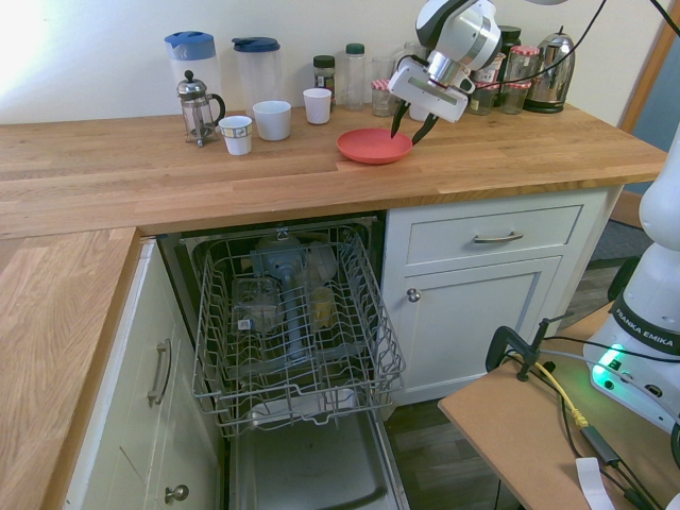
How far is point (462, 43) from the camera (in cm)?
82.8
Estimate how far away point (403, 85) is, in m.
0.980
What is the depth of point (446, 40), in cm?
82.7
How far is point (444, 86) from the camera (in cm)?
98.2
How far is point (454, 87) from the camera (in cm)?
98.6
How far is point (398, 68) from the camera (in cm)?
97.0
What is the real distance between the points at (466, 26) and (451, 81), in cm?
15.7
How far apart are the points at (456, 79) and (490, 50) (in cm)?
12.8
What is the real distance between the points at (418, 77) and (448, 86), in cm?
8.1
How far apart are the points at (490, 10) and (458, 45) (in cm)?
11.8
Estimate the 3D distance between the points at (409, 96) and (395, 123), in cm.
7.4
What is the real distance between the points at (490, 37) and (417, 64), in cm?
18.4
